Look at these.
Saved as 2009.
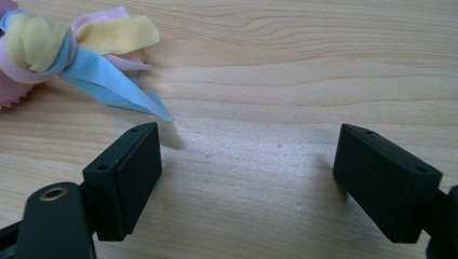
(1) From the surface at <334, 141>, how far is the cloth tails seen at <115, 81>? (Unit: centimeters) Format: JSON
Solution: {"estimate_cm": 10.0}
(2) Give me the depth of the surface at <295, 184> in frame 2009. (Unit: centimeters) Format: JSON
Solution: {"estimate_cm": 9.9}
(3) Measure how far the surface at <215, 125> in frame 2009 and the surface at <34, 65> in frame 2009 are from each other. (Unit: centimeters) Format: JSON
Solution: {"estimate_cm": 7.4}
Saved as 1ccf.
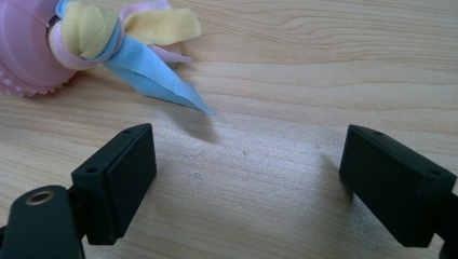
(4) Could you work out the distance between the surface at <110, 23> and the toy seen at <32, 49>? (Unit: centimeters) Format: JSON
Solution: {"estimate_cm": 3.0}
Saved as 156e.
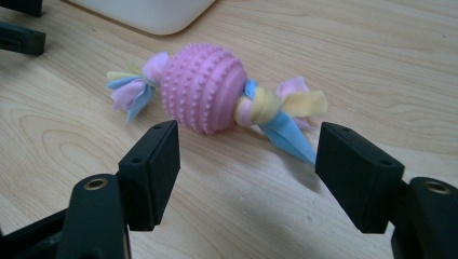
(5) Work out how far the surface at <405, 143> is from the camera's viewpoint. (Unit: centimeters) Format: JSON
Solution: {"estimate_cm": 15.8}
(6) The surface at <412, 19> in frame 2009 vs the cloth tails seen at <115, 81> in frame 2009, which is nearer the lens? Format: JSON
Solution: {"estimate": "cloth tails seen at <115, 81> in frame 2009"}
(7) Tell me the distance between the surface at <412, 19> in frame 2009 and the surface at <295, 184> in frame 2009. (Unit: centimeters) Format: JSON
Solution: {"estimate_cm": 13.7}
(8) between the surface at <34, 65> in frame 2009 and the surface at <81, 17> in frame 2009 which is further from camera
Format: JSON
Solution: {"estimate": "surface at <81, 17> in frame 2009"}
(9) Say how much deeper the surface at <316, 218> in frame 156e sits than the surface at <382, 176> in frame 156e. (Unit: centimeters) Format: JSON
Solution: {"estimate_cm": 7.1}
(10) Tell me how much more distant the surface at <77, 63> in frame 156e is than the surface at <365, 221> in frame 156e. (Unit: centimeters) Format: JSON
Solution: {"estimate_cm": 14.6}
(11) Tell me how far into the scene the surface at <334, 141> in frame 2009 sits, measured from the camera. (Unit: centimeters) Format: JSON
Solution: {"estimate_cm": 10.8}
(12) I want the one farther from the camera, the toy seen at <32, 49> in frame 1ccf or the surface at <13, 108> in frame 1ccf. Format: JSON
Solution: {"estimate": "surface at <13, 108> in frame 1ccf"}
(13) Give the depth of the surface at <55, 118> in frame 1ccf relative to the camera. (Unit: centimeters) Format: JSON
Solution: {"estimate_cm": 11.2}
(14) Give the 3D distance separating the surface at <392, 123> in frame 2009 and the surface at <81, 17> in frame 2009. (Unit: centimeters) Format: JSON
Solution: {"estimate_cm": 15.5}
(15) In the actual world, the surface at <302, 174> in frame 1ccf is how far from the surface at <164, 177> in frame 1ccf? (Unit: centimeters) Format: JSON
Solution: {"estimate_cm": 5.8}
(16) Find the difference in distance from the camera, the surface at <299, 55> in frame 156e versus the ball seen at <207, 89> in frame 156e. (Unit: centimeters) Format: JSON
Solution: {"estimate_cm": 7.8}
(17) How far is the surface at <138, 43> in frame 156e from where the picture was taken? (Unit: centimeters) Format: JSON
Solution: {"estimate_cm": 22.7}
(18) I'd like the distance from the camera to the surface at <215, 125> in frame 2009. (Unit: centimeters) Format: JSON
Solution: {"estimate_cm": 11.2}
